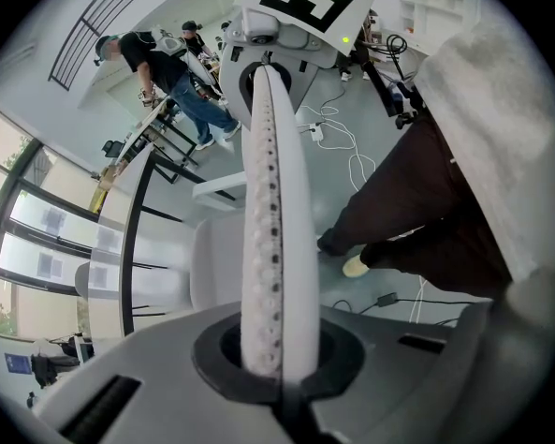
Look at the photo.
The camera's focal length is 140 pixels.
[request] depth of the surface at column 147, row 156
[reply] About 18.4 in
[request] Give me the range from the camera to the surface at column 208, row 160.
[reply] About 60.0 in
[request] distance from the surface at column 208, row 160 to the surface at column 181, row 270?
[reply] About 49.9 in
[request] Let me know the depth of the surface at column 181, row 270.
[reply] About 44.3 in
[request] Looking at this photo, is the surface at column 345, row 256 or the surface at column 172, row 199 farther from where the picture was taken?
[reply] The surface at column 172, row 199
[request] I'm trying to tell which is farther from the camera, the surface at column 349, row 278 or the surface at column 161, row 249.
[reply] The surface at column 161, row 249
